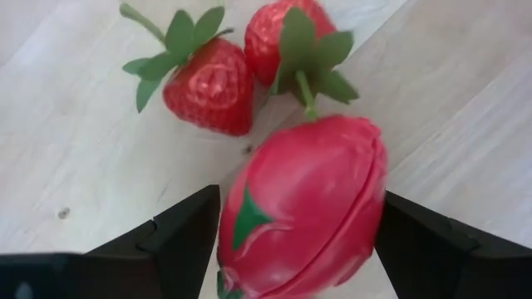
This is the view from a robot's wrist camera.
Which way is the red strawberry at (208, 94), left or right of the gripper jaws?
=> That's left.
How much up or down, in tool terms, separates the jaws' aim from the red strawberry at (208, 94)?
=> Estimate: 44 millimeters up.
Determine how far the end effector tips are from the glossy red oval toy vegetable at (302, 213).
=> roughly 38 millimeters
